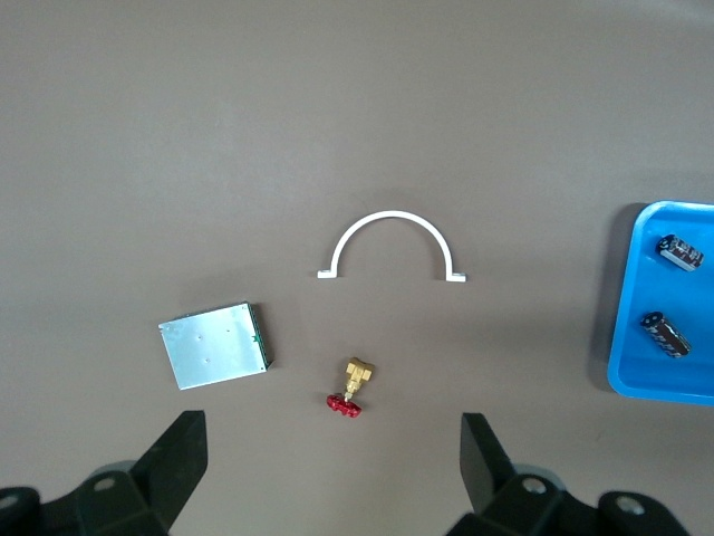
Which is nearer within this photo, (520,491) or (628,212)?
(520,491)

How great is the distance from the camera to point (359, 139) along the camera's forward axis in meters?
0.580

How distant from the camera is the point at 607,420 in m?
0.618

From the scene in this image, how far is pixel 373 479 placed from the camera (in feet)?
2.130

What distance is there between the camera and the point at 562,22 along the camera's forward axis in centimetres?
54.7

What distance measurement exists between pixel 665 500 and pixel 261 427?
0.605 metres

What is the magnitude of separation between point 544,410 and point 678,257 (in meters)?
0.268

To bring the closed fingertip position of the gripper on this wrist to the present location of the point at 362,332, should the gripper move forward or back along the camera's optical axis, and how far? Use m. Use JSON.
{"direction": "forward", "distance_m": 0.454}

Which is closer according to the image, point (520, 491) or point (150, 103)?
point (520, 491)

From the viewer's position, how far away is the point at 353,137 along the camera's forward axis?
0.581 metres

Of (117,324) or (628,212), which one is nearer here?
(628,212)

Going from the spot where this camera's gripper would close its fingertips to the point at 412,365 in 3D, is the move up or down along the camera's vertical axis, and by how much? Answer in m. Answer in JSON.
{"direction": "down", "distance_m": 0.071}

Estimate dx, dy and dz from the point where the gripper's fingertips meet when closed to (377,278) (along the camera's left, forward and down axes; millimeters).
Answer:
(-34, 442, -54)

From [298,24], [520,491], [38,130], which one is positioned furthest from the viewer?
[38,130]

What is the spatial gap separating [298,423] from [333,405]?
0.078m

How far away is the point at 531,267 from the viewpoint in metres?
0.592

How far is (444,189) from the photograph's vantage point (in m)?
0.584

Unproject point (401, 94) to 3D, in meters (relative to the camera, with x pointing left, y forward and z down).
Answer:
(-0.053, 0.570, -0.236)

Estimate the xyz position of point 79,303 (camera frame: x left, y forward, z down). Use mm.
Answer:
(414, 633, 45)

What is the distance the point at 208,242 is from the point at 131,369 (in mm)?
228

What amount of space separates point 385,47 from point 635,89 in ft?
1.076

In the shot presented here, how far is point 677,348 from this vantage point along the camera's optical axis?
0.562 meters

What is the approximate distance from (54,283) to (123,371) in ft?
0.537

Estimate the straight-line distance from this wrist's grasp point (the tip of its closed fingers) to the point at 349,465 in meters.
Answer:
0.534

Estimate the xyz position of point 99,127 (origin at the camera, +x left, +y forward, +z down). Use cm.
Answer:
(36.2, 59.5, -20.1)

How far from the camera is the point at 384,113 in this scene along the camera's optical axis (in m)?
0.574

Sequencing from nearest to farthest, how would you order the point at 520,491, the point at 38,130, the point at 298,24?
the point at 520,491 < the point at 298,24 < the point at 38,130
